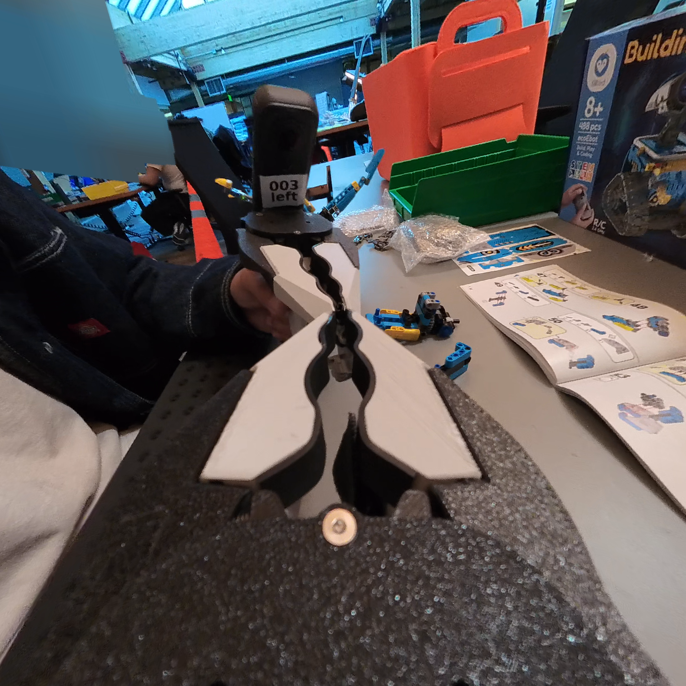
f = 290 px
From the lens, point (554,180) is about 19.1in away.
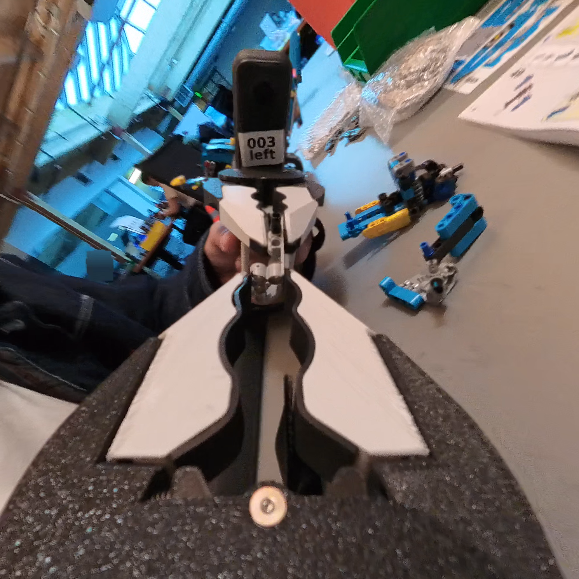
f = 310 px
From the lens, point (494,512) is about 2.1in away.
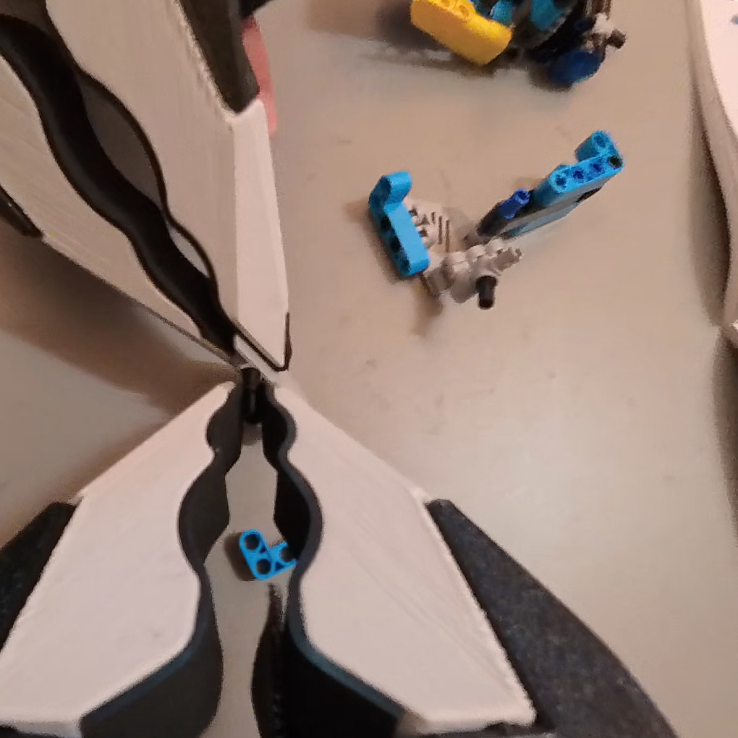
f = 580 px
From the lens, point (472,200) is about 9.0in away.
